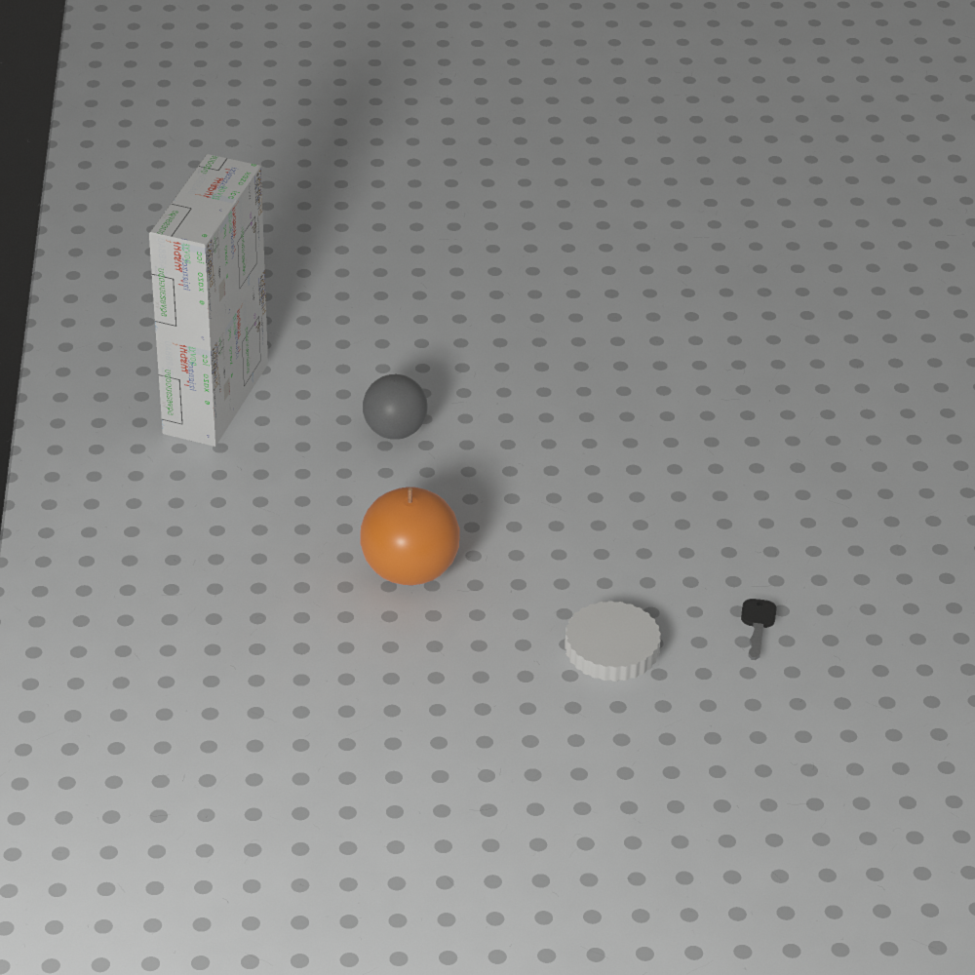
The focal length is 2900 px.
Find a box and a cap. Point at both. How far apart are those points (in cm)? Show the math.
Box: pixel (210, 298), depth ≈ 182.5 cm
Cap: pixel (612, 641), depth ≈ 175.6 cm
Gap in the image plane ≈ 32.8 cm
Depth gap = 182.5 - 175.6 = 6.9 cm
Total distance = √(gap in the image plane² + depth gap²) = √(32.8² + 6.9²) = 33.5 cm
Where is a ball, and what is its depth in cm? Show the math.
Pixel: (395, 407)
Opposite edges: (395, 374), (395, 439)
Size in the image = 439 - 374 = 65 px
Real size ≈ 4.2 cm
Distance from the camera = focal length · real size / size in the image = 2900 · 4.2 / 65 = 187.4 cm
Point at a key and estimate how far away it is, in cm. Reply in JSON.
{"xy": [759, 620], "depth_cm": 178.4}
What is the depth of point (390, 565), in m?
1.775
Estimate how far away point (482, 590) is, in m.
1.805
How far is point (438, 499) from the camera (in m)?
1.789
